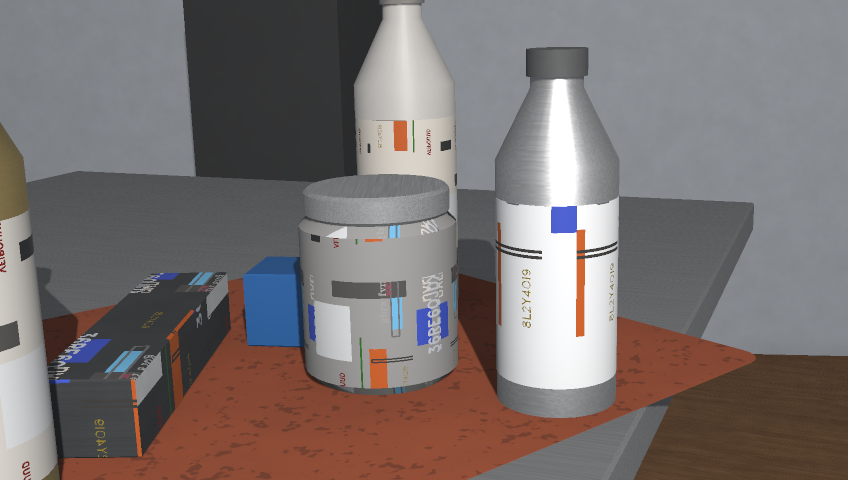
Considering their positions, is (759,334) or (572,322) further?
(759,334)

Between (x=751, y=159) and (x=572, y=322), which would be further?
(x=751, y=159)

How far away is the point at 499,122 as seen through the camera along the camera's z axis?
283.8 centimetres

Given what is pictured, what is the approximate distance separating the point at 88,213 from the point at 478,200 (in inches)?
15.83

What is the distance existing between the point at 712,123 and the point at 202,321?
7.791 ft

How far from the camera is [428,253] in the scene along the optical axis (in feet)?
1.738

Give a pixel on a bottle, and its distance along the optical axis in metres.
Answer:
(556, 246), 0.487 metres

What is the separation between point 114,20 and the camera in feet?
9.611

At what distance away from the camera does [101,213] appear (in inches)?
41.59

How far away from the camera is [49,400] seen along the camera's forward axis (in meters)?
0.429

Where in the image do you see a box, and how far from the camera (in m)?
(136, 364), 0.485 m

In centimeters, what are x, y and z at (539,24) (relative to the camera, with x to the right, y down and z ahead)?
(31.0, -57.8, 276.3)

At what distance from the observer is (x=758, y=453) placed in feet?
7.394

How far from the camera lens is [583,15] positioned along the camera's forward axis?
8.996 ft

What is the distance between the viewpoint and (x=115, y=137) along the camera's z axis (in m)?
3.008

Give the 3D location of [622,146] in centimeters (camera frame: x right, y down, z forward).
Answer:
(54.0, -25.5, 280.4)

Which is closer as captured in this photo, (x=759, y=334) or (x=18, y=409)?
(x=18, y=409)

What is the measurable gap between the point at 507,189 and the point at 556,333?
73 millimetres

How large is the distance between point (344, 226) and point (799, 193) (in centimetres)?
247.6
